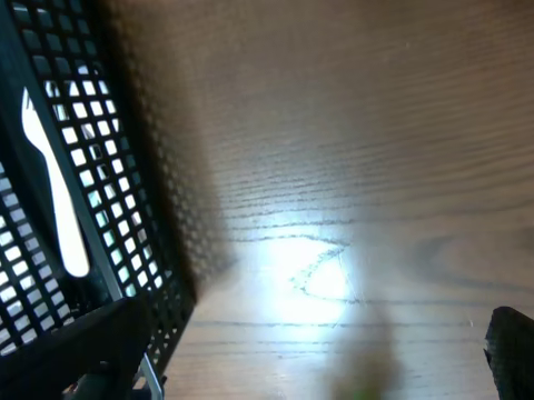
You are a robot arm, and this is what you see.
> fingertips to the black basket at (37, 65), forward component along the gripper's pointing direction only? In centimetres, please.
12 centimetres
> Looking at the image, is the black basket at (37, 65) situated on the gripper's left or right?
Left
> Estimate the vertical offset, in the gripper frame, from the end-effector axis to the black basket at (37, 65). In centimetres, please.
Up 6 centimetres
